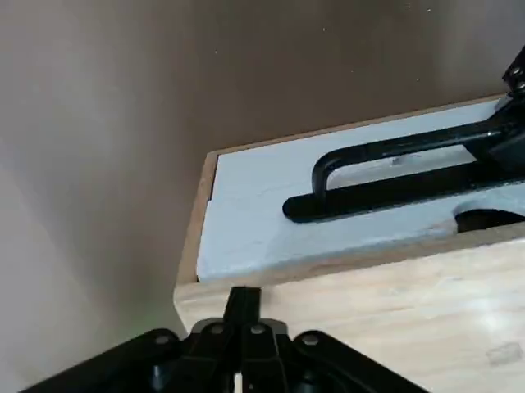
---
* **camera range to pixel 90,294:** 17 inches
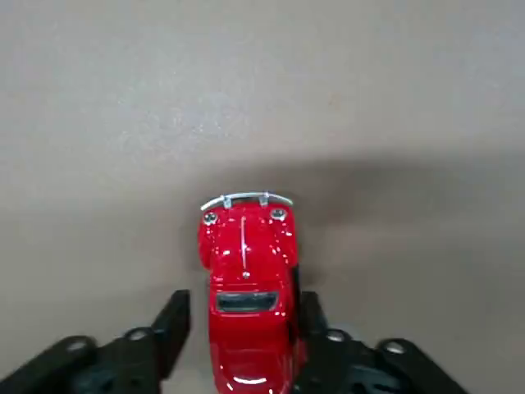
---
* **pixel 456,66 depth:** 5 inches
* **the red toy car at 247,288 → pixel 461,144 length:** 4 inches
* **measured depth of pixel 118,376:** 3 inches
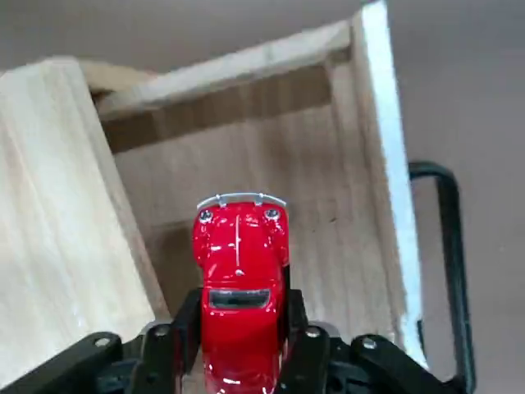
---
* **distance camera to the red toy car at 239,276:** 5 inches
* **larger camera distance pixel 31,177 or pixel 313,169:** Pixel 313,169
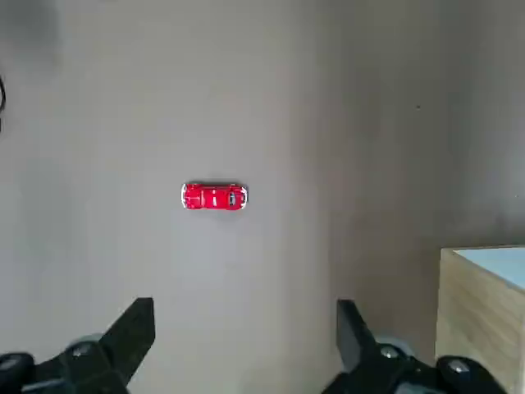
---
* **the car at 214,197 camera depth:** 22 inches
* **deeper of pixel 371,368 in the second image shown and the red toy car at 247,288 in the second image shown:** The red toy car at 247,288 in the second image shown
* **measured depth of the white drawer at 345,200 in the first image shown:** 8 inches
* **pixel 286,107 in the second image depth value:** 6 inches
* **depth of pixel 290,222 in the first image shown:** 8 inches
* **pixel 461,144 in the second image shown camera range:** 6 inches
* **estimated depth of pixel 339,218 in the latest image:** 23 inches
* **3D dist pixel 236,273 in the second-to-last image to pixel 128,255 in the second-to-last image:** 2 inches
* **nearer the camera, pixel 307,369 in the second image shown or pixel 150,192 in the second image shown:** Pixel 307,369 in the second image shown
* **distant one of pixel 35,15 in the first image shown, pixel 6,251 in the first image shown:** Pixel 6,251 in the first image shown
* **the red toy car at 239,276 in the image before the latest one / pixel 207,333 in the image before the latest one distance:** 1 inch
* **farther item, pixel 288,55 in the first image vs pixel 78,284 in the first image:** Pixel 78,284 in the first image
